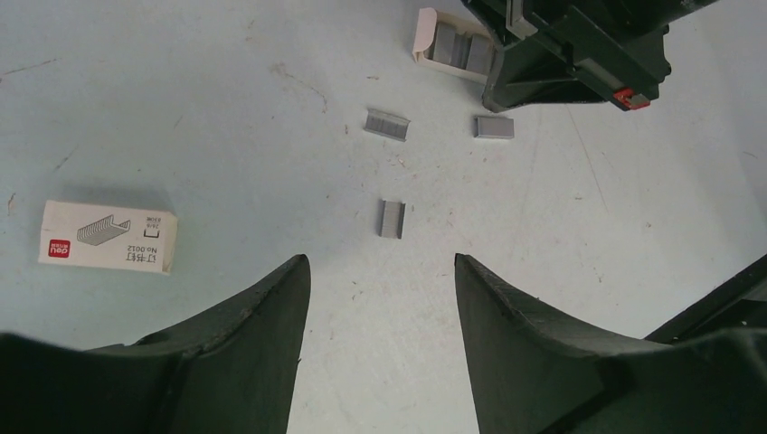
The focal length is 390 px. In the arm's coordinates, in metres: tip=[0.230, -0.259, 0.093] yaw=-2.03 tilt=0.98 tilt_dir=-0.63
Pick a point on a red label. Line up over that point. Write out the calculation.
Red label: pixel (60, 244)
Spot straight below the gripper: (348, 259)
Error right in the picture ≈ -0.140 m
Error up in the picture ≈ 0.009 m
Picture right, in the arm's axes = (cos(yaw), sin(yaw)) = (cos(-2.03), sin(-2.03)) = (-0.443, -0.896)
Picture up, in the arm's axes = (-sin(yaw), cos(yaw)) = (0.896, -0.443)
Move = error right * picture right + error up * picture up = -0.140 * (-0.443, -0.896) + 0.009 * (0.896, -0.443) = (0.070, 0.121) m
Goal = tip + move = (0.230, -0.259) + (0.070, 0.121) = (0.300, -0.138) m
Length of the move = sqrt(0.070^2 + 0.121^2) = 0.140 m
Lined up before the move (within 0.02 m)? 0.140 >= 0.02, so no
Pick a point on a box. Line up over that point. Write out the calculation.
Box: pixel (94, 235)
Spot straight below the gripper: (348, 259)
Error right in the picture ≈ -0.126 m
Error up in the picture ≈ 0.014 m
Picture right, in the arm's axes = (cos(yaw), sin(yaw)) = (cos(-2.03), sin(-2.03)) = (-0.443, -0.896)
Picture up, in the arm's axes = (-sin(yaw), cos(yaw)) = (0.896, -0.443)
Move = error right * picture right + error up * picture up = -0.126 * (-0.443, -0.896) + 0.014 * (0.896, -0.443) = (0.068, 0.107) m
Goal = tip + move = (0.230, -0.259) + (0.068, 0.107) = (0.298, -0.152) m
Length of the move = sqrt(0.068^2 + 0.107^2) = 0.127 m
Lined up before the move (within 0.02 m)? 0.127 >= 0.02, so no
